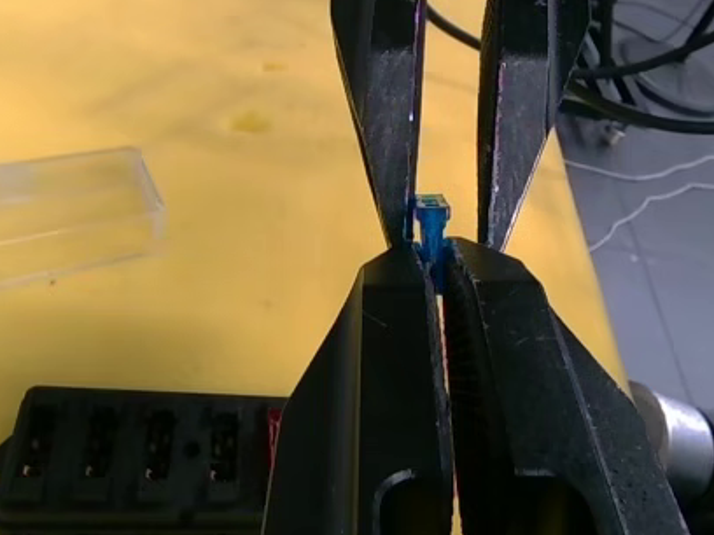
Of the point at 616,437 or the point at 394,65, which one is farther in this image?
the point at 394,65

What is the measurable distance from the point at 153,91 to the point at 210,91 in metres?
0.03

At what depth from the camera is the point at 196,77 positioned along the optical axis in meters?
0.33

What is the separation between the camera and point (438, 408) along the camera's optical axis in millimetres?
66

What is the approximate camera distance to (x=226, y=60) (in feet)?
1.13

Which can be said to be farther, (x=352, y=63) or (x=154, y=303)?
(x=154, y=303)

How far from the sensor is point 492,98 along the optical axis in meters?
0.10

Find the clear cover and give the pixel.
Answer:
(6,221)

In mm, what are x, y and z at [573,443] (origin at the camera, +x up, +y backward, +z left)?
(-15, -62, -19)

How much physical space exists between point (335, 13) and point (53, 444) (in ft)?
0.44

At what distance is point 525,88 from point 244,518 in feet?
0.43

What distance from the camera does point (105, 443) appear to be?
0.18 meters

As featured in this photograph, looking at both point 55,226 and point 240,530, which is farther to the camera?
point 55,226

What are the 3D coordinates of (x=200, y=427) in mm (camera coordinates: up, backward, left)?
(-43, -193, 43)

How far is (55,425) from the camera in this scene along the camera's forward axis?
0.613 feet

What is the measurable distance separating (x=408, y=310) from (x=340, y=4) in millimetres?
65

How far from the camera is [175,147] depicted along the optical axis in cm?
29.4

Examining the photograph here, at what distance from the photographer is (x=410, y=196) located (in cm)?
10.4
